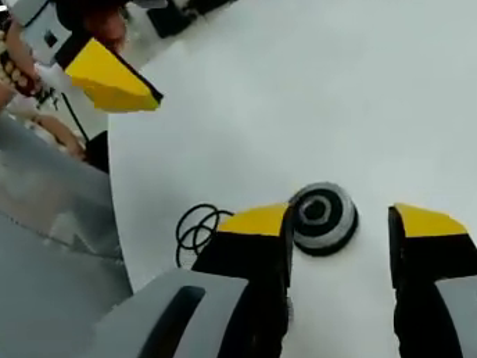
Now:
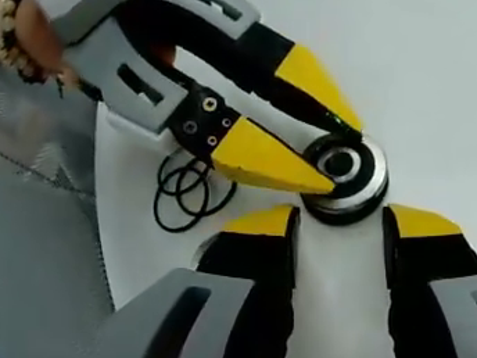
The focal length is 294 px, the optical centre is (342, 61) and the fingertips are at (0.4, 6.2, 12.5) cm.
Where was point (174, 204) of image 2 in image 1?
[193, 255]
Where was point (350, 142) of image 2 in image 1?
[323, 192]
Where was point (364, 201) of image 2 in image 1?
[338, 237]
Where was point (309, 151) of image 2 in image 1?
[291, 202]
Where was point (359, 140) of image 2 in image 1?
[330, 187]
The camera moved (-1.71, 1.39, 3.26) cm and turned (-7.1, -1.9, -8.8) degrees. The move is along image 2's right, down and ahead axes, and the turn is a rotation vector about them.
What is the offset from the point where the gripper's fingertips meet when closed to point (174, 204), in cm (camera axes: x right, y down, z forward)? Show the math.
Same point in image 1: (193, 255)
Lens distortion: too large to triangulate
Depth ≈ 13.7 cm
Right of the camera ≈ -9.9 cm
Down from the camera ≈ 8.4 cm
From the fingertips = (right, down, depth) - fingertips = (-9.9, 8.4, 13.7) - (0.4, 6.2, 12.5) = (-10.3, 2.2, 1.2) cm
Between the fingers? no
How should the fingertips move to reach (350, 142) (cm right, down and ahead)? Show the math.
Same point in image 1: (323, 192)
Lens distortion: too large to triangulate
Depth ≈ 13.1 cm
Right of the camera = (x - centre x) * depth / focal length = (350 - 342) * 13.1 / 294 = 0.4 cm
Down from the camera = (y - centre y) * depth / focal length = (142 - 61) * 13.1 / 294 = 3.6 cm
From the fingertips = (right, down, depth) - fingertips = (0.4, 3.6, 13.1) - (0.4, 6.2, 12.5) = (0.0, -2.6, 0.6) cm
Between the fingers? no
